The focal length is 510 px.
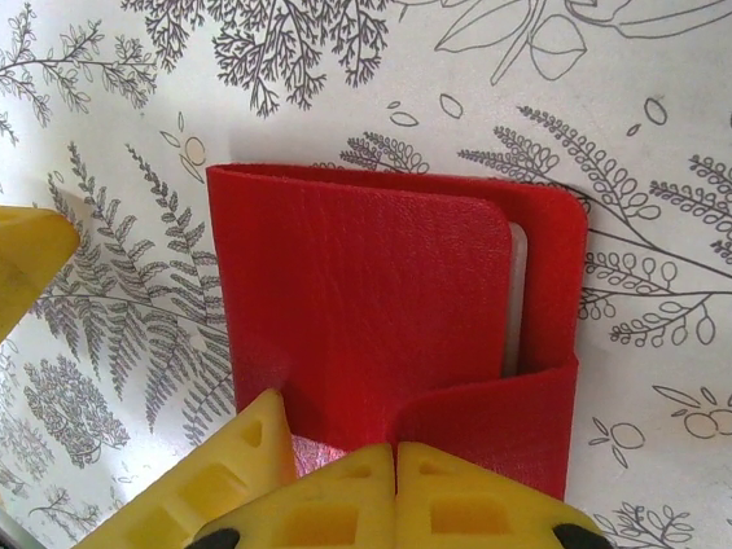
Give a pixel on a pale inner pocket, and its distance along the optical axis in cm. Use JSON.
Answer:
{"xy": [518, 290], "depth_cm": 9.0}

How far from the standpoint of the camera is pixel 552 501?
2.63 inches

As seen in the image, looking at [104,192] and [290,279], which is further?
[104,192]

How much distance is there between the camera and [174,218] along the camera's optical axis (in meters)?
0.146

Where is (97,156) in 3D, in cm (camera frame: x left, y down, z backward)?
(8.1, -3.6, -15.7)

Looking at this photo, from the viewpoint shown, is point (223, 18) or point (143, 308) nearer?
point (223, 18)

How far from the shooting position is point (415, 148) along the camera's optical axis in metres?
0.101

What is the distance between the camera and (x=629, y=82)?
0.255ft

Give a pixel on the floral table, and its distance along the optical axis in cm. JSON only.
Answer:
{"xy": [696, 122], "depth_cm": 7.5}

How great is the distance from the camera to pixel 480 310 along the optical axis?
0.090 metres

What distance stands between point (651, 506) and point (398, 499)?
59mm

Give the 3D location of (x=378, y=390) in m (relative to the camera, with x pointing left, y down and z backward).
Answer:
(-0.003, 0.024, -0.107)

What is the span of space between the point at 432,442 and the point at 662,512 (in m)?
0.047

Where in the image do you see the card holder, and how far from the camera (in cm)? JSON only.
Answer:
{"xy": [378, 284], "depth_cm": 9.9}

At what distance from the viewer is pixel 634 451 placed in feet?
0.308

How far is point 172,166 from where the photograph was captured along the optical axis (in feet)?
0.459

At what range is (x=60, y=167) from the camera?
6.66 inches

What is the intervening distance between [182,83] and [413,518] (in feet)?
0.378

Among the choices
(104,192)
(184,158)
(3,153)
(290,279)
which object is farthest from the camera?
(3,153)
